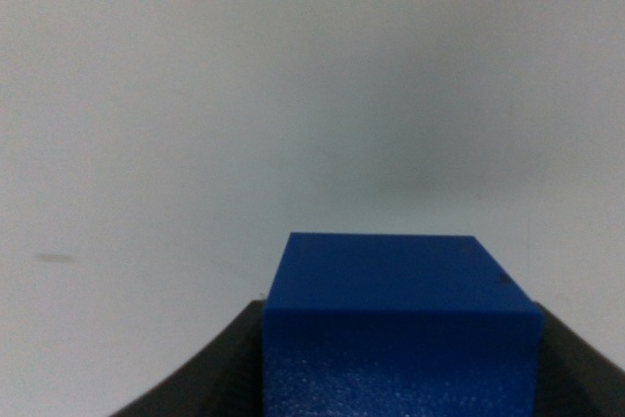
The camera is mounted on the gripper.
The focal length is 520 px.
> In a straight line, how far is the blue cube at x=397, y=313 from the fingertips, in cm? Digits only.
1.4
